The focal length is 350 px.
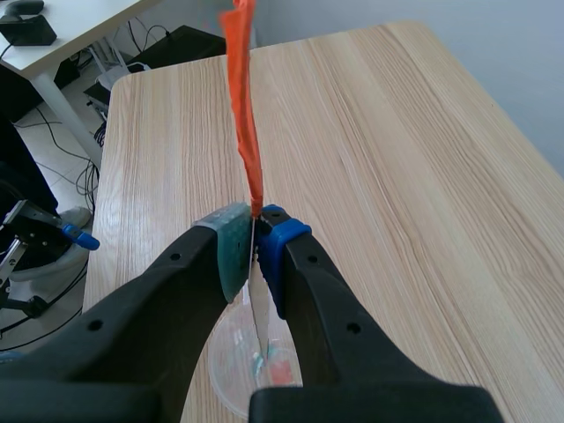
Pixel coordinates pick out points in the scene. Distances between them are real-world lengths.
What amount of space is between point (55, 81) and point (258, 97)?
1800 millimetres

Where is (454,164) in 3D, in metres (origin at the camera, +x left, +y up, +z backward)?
(-0.222, 0.060, -0.456)

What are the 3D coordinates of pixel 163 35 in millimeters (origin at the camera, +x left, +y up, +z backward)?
(504, 707, -1387)

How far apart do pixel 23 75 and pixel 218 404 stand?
75.0 centimetres

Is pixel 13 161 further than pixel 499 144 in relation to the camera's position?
Yes

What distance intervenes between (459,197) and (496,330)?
16.2cm

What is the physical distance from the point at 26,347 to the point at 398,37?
4.476 feet

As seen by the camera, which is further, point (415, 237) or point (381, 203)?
point (381, 203)

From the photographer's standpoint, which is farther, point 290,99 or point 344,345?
point 290,99

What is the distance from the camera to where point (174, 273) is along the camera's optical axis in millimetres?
80

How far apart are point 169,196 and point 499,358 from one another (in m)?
0.422

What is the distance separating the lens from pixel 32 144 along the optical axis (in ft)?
5.462

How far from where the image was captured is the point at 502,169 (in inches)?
17.48

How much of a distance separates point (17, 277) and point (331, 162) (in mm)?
1212

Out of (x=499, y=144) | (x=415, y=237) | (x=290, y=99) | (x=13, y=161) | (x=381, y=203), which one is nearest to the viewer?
(x=415, y=237)

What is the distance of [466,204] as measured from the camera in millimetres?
421

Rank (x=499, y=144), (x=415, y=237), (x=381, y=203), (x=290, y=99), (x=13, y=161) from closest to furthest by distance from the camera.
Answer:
(x=415, y=237) < (x=381, y=203) < (x=499, y=144) < (x=290, y=99) < (x=13, y=161)

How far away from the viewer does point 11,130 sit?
1074 mm

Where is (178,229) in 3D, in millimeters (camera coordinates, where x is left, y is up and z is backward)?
(139, -25, -439)

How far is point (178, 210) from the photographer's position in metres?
0.456

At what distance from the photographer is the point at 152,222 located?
449mm

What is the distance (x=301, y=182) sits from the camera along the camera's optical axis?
46.4 cm

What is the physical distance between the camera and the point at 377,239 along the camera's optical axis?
0.406 metres
